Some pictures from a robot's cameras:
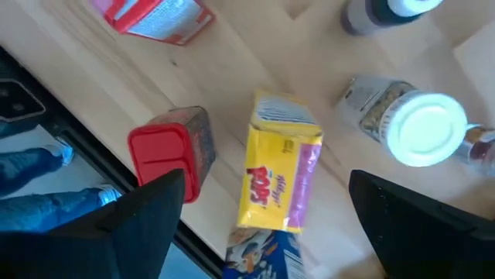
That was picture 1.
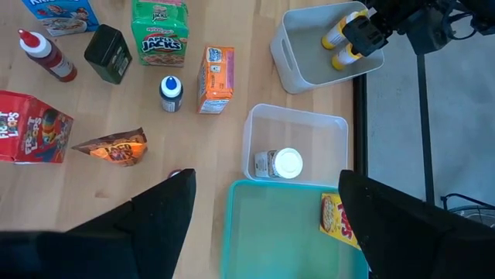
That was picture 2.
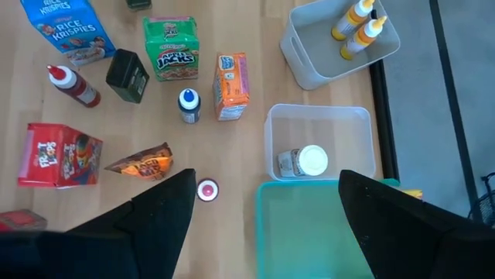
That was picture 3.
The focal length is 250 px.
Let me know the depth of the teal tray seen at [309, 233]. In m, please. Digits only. 0.457
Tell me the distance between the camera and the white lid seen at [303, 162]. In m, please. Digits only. 0.363
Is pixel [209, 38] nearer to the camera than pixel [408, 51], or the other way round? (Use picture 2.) pixel [209, 38]
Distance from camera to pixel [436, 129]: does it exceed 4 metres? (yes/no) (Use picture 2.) No
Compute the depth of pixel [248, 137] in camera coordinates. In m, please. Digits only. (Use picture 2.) 0.418
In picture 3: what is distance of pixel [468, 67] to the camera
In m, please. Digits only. 1.713
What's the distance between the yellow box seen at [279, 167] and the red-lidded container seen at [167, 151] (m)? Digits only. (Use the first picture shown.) 0.092
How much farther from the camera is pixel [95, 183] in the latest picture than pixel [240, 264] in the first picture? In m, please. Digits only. 0.156
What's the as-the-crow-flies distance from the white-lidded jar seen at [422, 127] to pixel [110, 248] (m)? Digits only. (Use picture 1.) 0.162
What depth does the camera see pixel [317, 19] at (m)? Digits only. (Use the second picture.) 0.500
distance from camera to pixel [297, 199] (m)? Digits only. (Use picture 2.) 0.482
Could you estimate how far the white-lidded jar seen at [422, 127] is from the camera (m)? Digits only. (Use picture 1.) 0.145
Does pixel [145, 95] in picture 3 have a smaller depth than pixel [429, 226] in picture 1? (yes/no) No
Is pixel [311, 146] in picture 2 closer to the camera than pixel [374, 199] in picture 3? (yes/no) No
